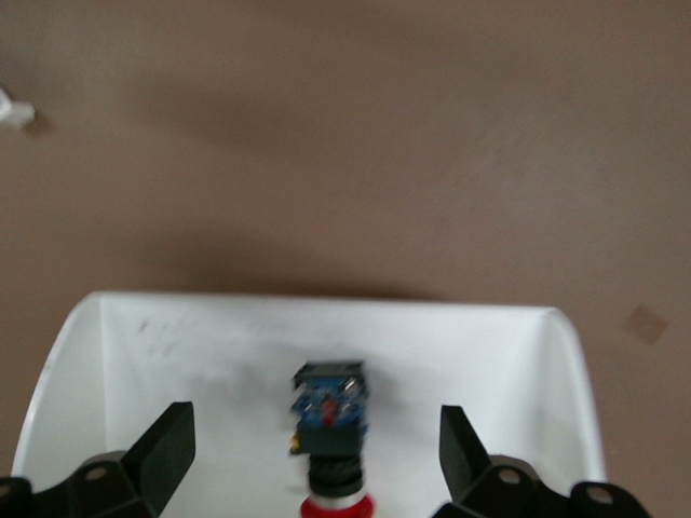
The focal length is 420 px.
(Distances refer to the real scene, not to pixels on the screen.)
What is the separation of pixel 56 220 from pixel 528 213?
42.1 centimetres

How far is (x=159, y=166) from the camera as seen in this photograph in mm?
369

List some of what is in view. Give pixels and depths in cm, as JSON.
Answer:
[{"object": "red button", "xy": [329, 433], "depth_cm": 23.0}]

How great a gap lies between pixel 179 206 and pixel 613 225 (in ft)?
1.218

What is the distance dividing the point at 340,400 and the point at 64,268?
1.033 feet

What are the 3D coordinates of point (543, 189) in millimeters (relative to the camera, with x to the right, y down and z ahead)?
(162, -59, 344)

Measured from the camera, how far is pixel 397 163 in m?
0.352

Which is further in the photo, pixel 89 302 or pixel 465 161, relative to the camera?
pixel 465 161

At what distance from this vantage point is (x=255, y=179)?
0.363 m

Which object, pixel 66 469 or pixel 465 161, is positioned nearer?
pixel 66 469

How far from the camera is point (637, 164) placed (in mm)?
336

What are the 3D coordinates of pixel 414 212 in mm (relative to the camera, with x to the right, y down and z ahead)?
(56, -41, 355)

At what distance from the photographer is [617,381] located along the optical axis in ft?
1.172

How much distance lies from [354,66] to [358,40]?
0.021 meters

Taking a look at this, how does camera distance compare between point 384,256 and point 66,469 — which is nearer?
point 66,469

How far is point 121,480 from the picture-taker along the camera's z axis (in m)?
0.104

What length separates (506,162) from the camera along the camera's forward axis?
1.131ft

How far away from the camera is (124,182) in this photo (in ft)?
1.225
